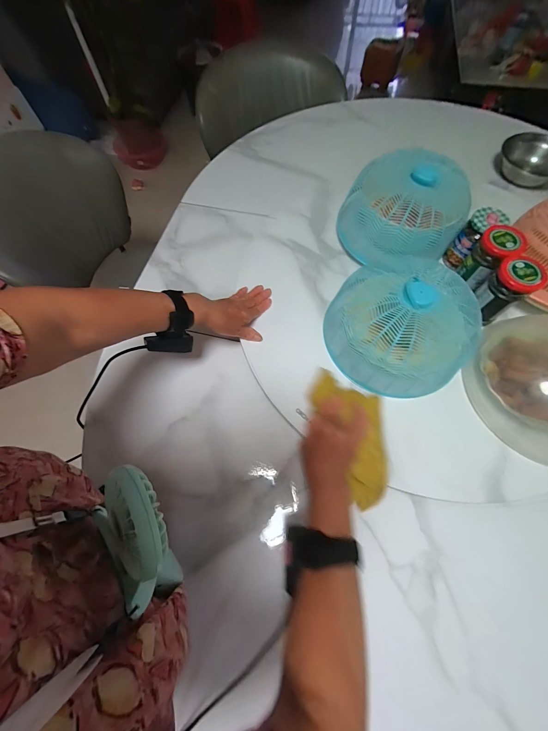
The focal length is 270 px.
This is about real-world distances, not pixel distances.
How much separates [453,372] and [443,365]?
2.3 centimetres

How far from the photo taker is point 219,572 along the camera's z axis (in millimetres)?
392

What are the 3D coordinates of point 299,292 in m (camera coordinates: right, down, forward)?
(0.049, -0.144, 0.537)

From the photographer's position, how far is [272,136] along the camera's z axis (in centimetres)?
82.0

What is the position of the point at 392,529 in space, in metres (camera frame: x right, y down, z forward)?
(0.177, 0.245, 0.408)

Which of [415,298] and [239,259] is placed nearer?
[415,298]

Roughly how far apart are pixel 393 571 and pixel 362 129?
112.7cm

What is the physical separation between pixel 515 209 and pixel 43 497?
90.1cm

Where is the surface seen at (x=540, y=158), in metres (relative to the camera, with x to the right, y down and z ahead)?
(0.650, -0.505, 0.667)

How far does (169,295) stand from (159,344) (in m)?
0.077

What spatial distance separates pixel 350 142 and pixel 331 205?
0.444 m

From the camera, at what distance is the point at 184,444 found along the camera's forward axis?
46.6 centimetres

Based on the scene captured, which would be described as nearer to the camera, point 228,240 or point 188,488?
point 188,488

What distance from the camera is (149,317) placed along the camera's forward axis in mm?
353

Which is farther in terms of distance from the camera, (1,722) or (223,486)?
(223,486)

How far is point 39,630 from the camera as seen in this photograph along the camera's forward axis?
148mm

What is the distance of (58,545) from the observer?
20.0 cm

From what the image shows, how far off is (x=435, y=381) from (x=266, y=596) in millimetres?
397

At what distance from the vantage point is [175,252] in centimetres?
63.5

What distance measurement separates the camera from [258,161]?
29.02 inches

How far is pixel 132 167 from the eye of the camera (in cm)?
199.5

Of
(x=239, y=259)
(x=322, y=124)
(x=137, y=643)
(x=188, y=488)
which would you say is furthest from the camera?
(x=322, y=124)

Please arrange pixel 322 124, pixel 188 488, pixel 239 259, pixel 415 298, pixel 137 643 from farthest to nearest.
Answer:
pixel 322 124, pixel 239 259, pixel 188 488, pixel 415 298, pixel 137 643
